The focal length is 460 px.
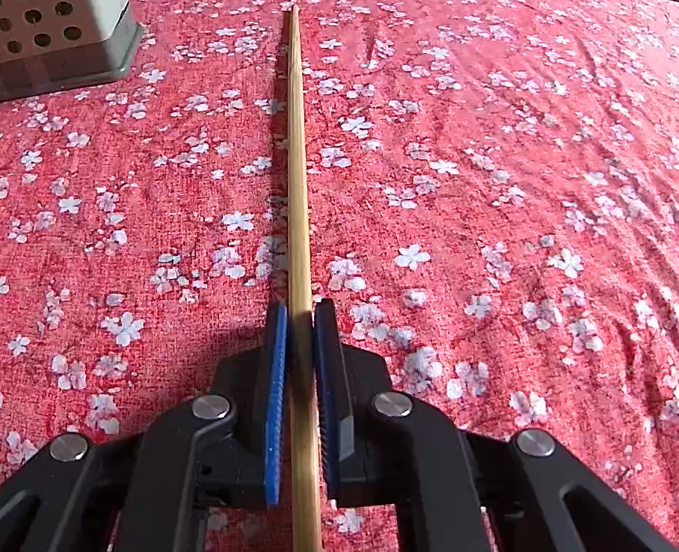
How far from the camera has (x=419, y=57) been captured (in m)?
0.215

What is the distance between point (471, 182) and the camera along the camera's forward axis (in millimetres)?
170

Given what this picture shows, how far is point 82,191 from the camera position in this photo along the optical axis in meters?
0.162

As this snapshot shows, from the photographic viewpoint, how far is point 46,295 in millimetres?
137

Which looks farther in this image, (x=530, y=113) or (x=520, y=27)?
(x=520, y=27)

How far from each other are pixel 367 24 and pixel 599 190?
0.155 m

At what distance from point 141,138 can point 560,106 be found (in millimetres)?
199

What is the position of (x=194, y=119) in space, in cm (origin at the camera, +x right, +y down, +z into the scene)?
(-6.3, -6.7, 18.6)

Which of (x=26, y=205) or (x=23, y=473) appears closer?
(x=23, y=473)

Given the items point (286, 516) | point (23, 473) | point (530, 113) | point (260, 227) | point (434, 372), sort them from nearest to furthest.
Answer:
point (23, 473)
point (286, 516)
point (434, 372)
point (260, 227)
point (530, 113)

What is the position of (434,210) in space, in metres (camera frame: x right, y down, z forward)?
(0.034, -0.023, 0.162)

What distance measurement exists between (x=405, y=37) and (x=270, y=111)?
0.097 meters

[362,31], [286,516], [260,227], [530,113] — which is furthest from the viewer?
[362,31]

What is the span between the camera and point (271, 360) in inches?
3.67

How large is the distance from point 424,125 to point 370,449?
0.149 m

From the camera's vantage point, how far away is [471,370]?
13.2 cm

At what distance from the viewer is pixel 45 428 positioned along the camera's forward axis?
0.114m

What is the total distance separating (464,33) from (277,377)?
228 millimetres

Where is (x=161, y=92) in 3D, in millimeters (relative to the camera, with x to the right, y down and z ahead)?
(-85, -86, 196)

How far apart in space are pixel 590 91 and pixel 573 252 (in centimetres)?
11.6

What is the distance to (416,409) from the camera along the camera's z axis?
7.9cm

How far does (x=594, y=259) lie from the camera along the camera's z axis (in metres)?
0.152

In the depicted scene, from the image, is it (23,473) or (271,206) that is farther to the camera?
(271,206)
